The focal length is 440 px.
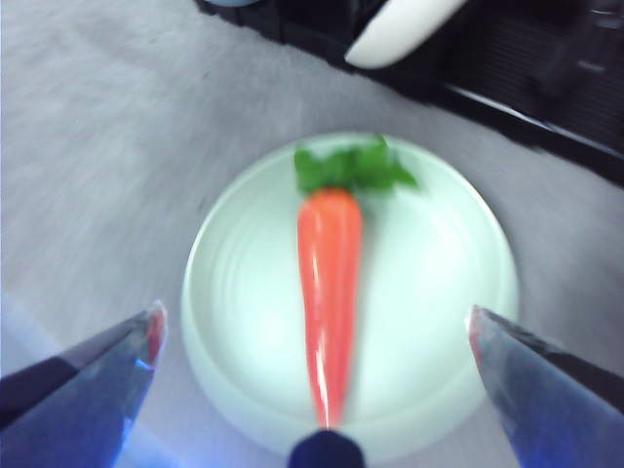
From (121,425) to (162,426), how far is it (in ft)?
0.69

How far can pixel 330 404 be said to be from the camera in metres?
0.25

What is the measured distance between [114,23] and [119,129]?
0.400ft

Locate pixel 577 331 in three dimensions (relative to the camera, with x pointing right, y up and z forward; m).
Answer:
(0.149, -0.058, 0.256)

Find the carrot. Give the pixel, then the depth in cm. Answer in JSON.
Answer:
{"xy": [328, 288], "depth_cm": 26.3}

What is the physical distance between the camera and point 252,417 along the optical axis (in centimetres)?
27.4

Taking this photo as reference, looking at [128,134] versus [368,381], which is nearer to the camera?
[368,381]

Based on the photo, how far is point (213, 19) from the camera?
0.40 metres

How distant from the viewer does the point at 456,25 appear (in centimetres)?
30.9

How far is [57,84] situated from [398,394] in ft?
1.30

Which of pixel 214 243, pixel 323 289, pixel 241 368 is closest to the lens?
pixel 323 289

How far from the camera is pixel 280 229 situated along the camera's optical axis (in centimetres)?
31.3

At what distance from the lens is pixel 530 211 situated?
11.16 inches

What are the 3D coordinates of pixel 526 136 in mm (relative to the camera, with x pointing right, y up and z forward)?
(136, 64, 292)

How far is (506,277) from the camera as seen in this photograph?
0.27 metres

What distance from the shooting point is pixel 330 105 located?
1.118 feet

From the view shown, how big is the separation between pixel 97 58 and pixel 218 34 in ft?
0.39

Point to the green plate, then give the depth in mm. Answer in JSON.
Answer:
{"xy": [438, 292], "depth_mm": 277}

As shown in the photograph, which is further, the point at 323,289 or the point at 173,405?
the point at 173,405
